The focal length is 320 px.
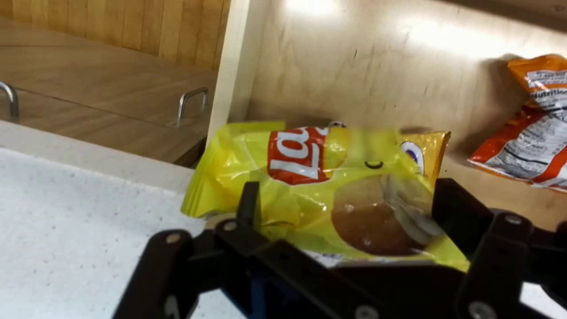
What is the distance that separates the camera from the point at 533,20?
0.913ft

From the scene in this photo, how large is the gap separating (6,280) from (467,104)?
38.9 cm

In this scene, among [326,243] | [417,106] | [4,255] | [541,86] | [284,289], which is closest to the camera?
[284,289]

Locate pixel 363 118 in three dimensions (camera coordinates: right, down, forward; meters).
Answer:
(0.075, -0.036, 0.316)

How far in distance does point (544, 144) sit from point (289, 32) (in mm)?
230

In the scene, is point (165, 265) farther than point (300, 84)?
No

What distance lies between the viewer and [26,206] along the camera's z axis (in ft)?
0.64

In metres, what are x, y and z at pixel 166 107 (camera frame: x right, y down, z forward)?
(-0.169, -0.068, 0.456)

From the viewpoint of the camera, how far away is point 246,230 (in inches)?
4.28

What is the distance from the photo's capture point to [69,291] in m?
0.21

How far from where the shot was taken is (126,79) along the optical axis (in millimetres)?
557

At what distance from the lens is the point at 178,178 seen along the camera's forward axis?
200 mm

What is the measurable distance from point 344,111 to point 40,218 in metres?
0.25

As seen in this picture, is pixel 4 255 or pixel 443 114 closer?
pixel 4 255

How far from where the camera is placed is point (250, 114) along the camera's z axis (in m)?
0.32

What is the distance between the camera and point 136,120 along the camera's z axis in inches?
14.75

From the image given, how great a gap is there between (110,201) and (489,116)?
325 mm

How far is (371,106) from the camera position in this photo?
0.31 m

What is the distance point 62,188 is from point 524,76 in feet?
1.12

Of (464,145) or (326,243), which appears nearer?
(326,243)

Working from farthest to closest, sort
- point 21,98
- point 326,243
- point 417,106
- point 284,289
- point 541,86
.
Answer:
point 21,98, point 417,106, point 541,86, point 326,243, point 284,289

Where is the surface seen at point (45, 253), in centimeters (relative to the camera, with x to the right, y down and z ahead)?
(-15.2, 6.1, 20.4)

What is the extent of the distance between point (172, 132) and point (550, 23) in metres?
0.38
